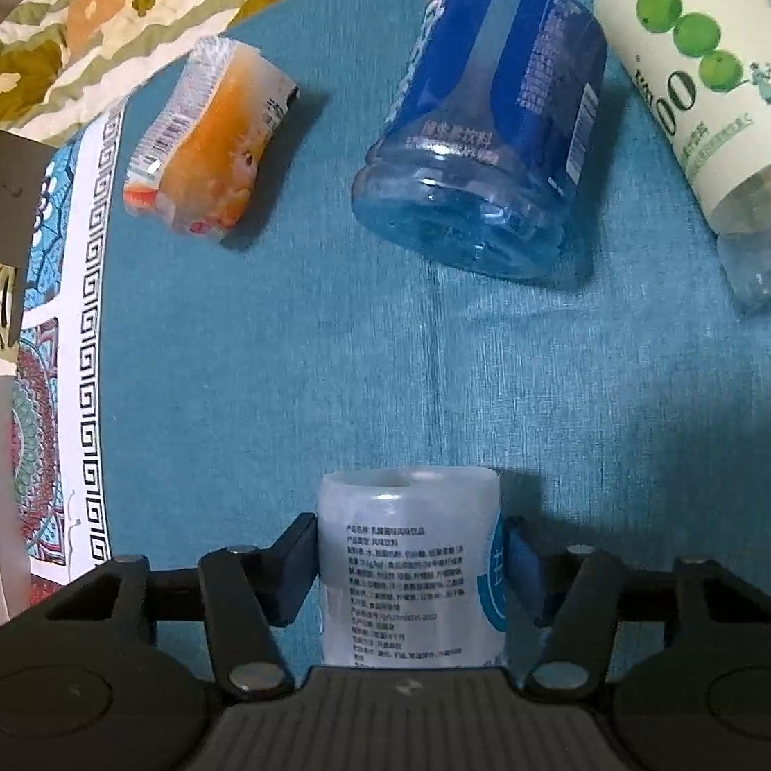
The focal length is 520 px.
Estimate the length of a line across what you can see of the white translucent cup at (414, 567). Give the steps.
True size ≈ 4.6 cm
Edges: (319, 570), (503, 565)
Apparent size = √((503 - 319)² + (570 - 565)²) = 184 px
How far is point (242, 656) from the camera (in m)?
0.061
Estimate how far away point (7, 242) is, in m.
0.555
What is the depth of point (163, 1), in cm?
61.3
